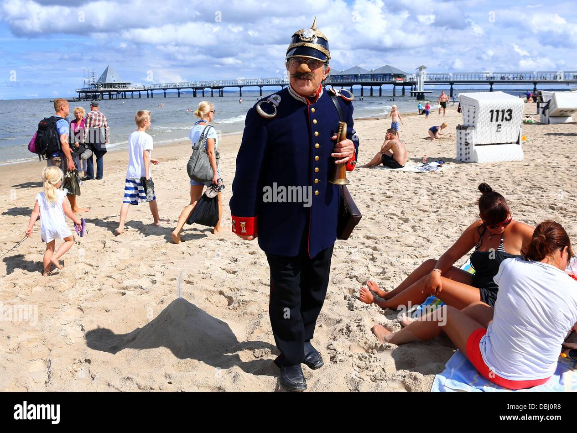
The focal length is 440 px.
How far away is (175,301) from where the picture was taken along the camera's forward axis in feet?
11.7

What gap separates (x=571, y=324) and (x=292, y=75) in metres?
2.11

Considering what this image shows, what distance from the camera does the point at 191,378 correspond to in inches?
111

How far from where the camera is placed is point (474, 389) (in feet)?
8.56

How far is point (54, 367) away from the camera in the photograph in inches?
119

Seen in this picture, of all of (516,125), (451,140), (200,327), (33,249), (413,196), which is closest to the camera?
(200,327)

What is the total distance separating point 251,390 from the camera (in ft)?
8.89

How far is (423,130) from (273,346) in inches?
715

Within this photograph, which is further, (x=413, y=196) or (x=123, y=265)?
(x=413, y=196)

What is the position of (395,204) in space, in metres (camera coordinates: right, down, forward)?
(1.74, -0.20, 7.11)

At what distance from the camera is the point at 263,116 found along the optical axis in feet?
8.14

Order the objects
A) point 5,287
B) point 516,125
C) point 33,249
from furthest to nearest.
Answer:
point 516,125 > point 33,249 > point 5,287

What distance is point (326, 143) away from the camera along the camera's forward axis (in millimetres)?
2626

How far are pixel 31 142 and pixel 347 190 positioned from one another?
710cm

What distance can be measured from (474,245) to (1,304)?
4.28m

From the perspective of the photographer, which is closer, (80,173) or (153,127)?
(80,173)

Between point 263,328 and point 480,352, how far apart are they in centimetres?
162

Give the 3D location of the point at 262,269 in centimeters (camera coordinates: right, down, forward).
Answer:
(-27, 57, 464)

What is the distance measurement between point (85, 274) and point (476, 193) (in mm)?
6279

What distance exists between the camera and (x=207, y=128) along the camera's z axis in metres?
5.53

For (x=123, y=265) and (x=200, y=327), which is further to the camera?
(x=123, y=265)

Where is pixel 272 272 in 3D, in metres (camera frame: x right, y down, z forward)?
(-0.10, 0.36, 2.77)

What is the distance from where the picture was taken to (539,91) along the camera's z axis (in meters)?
27.7
